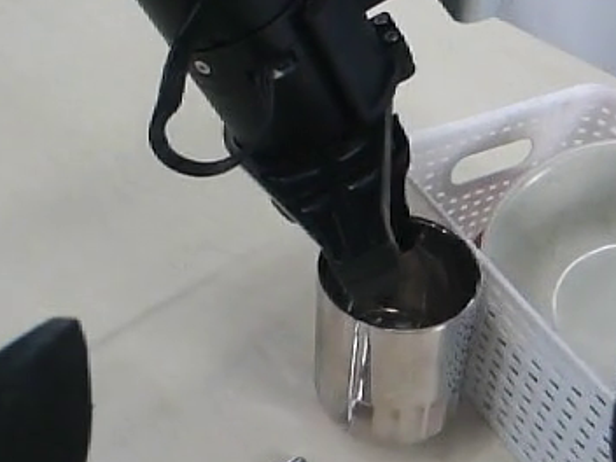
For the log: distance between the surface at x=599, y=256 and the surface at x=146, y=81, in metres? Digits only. 0.321
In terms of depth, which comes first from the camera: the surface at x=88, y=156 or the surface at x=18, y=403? surface at x=18, y=403
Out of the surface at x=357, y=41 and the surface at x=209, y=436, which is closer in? surface at x=357, y=41
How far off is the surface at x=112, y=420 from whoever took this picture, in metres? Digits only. 0.395
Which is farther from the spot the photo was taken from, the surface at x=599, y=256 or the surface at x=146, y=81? surface at x=146, y=81
